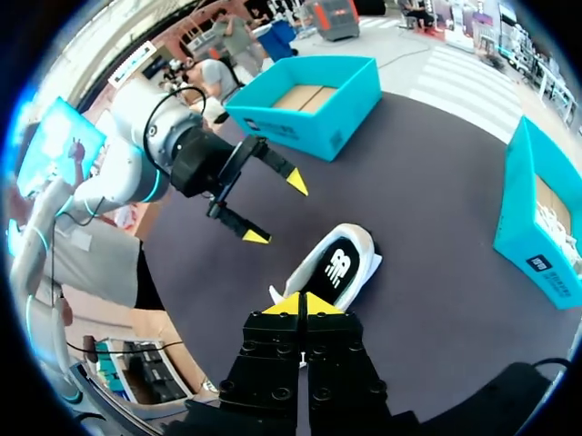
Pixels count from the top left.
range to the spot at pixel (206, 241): 19.2 inches.
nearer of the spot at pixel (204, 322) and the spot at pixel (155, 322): The spot at pixel (204, 322).
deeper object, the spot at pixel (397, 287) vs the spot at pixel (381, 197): The spot at pixel (381, 197).
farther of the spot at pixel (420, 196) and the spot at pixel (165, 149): The spot at pixel (420, 196).
